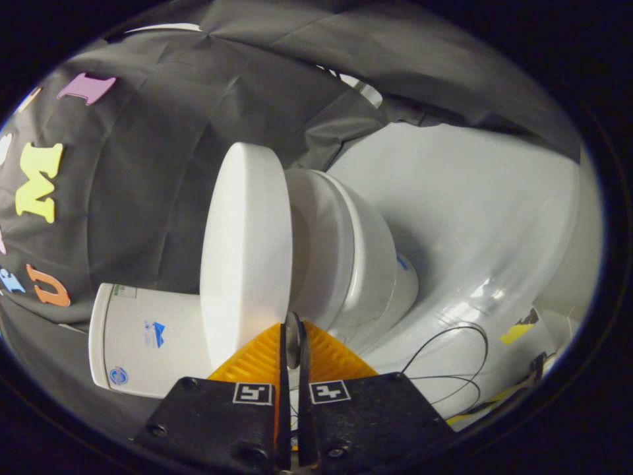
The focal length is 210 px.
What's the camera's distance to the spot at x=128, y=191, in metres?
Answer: ~0.604 metres
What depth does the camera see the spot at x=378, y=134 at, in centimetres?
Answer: ~72.2 centimetres
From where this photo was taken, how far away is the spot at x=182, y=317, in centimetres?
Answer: ~43.5 centimetres
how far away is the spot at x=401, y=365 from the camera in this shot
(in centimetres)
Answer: ~42.4 centimetres
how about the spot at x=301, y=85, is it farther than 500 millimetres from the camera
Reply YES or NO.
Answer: YES
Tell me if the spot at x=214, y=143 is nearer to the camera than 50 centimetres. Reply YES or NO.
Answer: NO
